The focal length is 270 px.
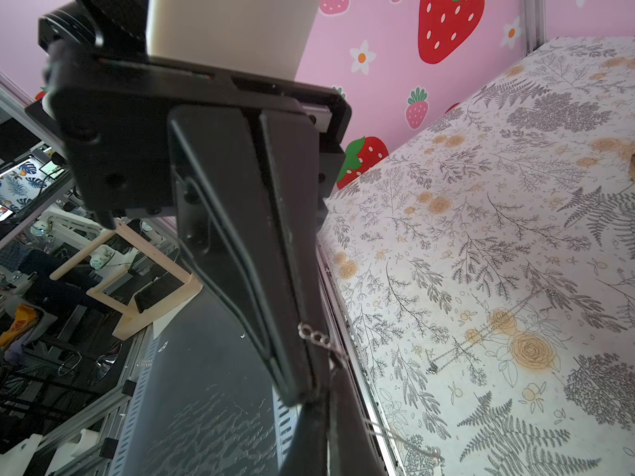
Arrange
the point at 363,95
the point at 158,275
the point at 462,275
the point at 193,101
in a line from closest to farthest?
the point at 193,101 < the point at 462,275 < the point at 363,95 < the point at 158,275

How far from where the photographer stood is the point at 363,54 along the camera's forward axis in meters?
0.601

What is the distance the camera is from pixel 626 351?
247mm

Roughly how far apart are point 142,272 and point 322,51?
1.043 meters

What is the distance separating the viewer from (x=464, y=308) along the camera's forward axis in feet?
1.154

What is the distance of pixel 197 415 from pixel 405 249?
0.458 metres

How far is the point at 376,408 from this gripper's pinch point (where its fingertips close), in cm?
29.4

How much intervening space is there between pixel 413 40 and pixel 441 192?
0.367 metres

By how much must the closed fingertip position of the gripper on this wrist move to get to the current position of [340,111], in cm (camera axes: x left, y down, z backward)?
(-0.6, -10.0, -1.8)

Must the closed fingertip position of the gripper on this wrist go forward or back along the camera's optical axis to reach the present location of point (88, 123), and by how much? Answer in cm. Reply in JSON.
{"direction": "back", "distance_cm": 2.2}

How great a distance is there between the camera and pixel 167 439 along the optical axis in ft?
1.608

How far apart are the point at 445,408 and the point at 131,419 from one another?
627mm

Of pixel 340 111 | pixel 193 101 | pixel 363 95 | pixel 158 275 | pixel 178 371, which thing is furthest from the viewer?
pixel 158 275

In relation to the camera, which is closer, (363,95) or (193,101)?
(193,101)

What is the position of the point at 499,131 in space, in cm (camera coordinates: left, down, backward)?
(-36.2, -19.7, -51.4)

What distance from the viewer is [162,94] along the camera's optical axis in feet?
0.248

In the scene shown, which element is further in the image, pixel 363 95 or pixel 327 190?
pixel 363 95

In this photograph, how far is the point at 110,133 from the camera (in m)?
0.078

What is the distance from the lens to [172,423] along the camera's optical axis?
0.508m

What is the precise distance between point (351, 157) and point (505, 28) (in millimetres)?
473

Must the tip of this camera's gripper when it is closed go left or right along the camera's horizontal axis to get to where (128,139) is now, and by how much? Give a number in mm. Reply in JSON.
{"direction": "left", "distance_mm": 60}

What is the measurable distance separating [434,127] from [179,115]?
0.689m

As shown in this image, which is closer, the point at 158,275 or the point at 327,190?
the point at 327,190

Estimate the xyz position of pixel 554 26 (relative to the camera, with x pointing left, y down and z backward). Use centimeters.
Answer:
(-55.9, -46.6, -59.8)

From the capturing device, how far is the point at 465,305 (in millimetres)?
353

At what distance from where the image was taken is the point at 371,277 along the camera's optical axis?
0.469 meters

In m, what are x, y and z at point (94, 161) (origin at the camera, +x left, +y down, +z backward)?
(0.067, -0.022, -0.082)
